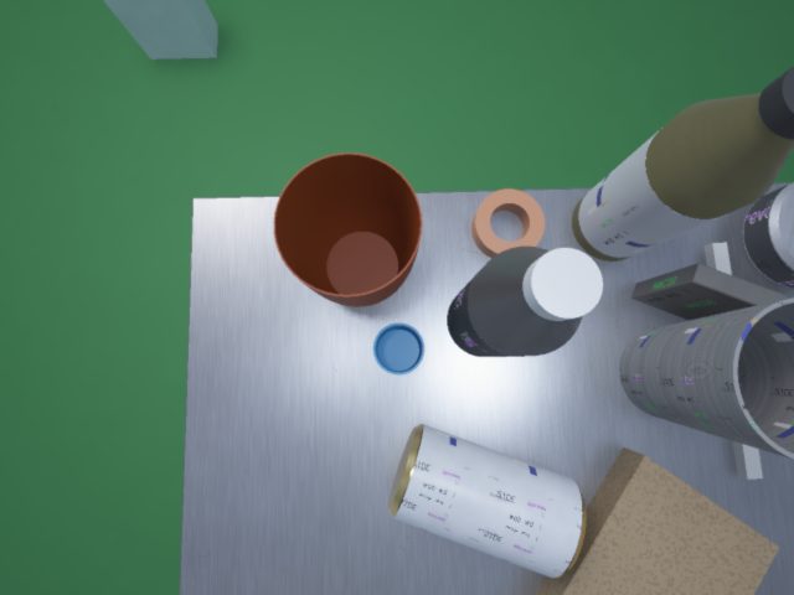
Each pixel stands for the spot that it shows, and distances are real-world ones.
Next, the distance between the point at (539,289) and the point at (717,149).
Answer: 13 cm.
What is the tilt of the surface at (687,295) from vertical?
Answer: 0°.
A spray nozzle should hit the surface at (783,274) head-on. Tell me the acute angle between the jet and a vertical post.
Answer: 90°.
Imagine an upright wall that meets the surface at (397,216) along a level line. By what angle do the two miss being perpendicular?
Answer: 84°.
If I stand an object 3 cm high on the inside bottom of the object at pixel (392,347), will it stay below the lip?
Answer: Yes.
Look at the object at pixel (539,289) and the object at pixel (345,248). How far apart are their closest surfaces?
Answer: 4 cm.
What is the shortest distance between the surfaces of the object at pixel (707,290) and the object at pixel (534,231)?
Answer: 9 cm.
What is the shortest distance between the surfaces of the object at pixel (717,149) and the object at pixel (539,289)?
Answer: 7 cm.
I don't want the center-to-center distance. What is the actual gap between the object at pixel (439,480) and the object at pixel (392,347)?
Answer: 4 cm.
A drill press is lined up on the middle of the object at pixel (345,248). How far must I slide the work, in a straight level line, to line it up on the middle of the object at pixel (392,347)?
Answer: 7 cm.
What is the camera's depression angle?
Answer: 82°.
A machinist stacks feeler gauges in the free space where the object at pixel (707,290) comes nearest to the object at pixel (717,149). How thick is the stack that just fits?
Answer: 2 cm.
